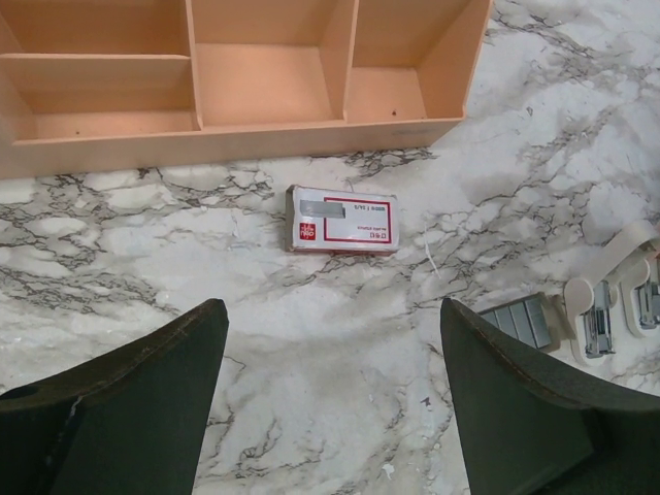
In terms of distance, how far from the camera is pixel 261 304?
0.26m

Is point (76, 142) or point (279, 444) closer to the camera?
point (76, 142)

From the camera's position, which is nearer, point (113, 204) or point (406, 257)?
point (113, 204)

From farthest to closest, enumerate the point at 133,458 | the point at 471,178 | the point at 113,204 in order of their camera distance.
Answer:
the point at 471,178
the point at 113,204
the point at 133,458

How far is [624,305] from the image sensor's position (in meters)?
0.34

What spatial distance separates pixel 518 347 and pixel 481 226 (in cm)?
23.4

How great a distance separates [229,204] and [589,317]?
26.5 centimetres

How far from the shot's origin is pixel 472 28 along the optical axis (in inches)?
10.25

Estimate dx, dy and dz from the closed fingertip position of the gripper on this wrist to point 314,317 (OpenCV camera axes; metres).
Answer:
(-0.010, 0.021, 0.122)

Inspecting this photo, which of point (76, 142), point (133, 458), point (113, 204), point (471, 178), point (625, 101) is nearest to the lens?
point (133, 458)

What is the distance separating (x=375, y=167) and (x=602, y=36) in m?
0.28

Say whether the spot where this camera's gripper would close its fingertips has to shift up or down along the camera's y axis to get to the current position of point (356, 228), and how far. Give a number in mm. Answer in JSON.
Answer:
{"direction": "up", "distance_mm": 32}

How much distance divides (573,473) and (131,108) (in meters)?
0.26

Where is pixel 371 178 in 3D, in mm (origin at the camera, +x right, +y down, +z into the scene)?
(28, -46, 300)

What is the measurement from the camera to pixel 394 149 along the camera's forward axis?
0.31 m

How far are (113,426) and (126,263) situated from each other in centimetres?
18.4

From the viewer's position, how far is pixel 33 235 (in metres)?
0.24

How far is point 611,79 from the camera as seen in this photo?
0.39m

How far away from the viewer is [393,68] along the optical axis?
1.046ft

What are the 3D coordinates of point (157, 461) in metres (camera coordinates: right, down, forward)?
(-0.037, 0.046, 0.096)

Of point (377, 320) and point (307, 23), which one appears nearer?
point (307, 23)

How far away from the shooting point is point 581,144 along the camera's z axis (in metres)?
0.36

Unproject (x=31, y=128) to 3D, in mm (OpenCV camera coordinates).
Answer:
(-147, -59, 227)

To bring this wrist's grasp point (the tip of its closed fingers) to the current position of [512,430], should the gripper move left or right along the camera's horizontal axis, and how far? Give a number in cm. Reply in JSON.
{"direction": "right", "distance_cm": 3.4}

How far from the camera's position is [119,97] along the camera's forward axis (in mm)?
235

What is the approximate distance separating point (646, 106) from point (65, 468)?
498 mm

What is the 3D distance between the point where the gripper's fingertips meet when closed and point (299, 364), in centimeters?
12.5
